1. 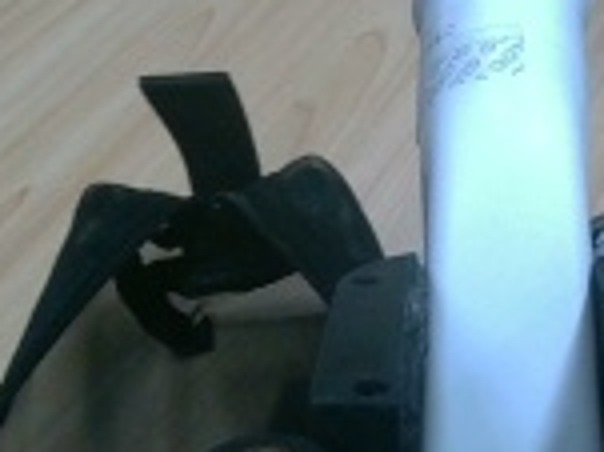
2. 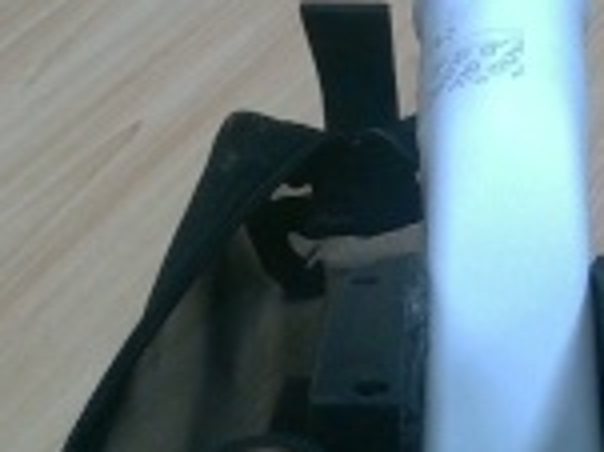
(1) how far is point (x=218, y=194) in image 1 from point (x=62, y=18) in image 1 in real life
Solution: The actual distance between point (x=62, y=18) in image 1 and point (x=218, y=194) in image 1 is close to 0.183 meters.
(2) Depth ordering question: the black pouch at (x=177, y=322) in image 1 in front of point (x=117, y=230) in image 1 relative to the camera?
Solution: no
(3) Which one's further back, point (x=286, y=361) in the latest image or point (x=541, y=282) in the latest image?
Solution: Of point (x=286, y=361) in the latest image and point (x=541, y=282) in the latest image, the camera is farther from point (x=286, y=361) in the latest image.
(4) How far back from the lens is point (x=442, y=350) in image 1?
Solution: The estimated depth of point (x=442, y=350) in image 1 from the camera is 0.098 meters.
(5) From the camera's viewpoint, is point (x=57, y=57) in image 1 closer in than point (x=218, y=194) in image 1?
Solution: no
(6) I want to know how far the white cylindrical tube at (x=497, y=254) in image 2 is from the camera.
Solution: From where the picture was taken, the white cylindrical tube at (x=497, y=254) in image 2 is about 0.105 meters away.
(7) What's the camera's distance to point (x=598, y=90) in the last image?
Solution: Judging by eye, point (x=598, y=90) in the last image is 0.272 meters from the camera.
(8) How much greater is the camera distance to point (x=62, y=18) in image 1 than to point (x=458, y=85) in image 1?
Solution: The depth of point (x=62, y=18) in image 1 exceeds that of point (x=458, y=85) in image 1 by 0.226 meters.
